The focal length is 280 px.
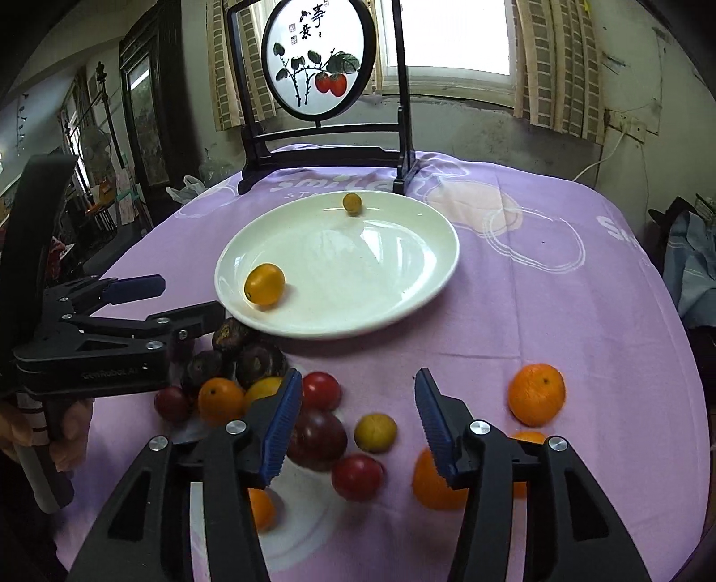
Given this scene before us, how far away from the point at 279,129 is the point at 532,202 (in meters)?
1.167

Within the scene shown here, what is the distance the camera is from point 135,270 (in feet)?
1.135

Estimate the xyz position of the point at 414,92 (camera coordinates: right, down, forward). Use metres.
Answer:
(0.207, -0.797, 0.794)

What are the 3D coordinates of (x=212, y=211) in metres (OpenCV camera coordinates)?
(-0.278, -0.177, 0.447)

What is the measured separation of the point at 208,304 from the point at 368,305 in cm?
13.7

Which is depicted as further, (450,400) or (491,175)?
(491,175)

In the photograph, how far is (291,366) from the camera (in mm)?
212

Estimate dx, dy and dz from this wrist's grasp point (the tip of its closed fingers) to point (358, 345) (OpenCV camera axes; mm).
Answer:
(-2, -4, 92)

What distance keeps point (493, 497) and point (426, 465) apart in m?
0.090

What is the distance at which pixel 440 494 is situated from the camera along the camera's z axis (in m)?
0.111

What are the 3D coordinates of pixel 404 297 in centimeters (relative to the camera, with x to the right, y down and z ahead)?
(4.0, -0.6, 24.2)

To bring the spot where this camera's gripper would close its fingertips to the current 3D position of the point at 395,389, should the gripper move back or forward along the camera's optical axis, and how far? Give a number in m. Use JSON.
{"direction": "forward", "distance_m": 0.062}

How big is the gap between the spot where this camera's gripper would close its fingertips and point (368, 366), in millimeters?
78

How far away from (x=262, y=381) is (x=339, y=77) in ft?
1.502

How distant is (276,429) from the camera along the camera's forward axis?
0.080 metres

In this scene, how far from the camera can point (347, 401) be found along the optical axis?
188 mm

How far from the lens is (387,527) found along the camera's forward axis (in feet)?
0.401

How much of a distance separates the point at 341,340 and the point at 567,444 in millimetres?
185

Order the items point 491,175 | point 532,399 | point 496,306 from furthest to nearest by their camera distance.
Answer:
point 491,175 → point 496,306 → point 532,399

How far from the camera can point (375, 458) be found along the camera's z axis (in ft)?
0.513

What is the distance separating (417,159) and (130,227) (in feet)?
6.186

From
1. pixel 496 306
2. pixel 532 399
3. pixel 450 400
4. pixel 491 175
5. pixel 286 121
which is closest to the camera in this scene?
pixel 450 400

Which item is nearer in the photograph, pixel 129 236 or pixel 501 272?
pixel 501 272

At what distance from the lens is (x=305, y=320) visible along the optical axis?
0.236 m

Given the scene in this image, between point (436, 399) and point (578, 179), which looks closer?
point (436, 399)

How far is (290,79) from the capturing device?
0.396m

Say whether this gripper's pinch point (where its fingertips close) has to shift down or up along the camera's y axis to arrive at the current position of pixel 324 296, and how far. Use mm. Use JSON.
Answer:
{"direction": "up", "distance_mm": 45}
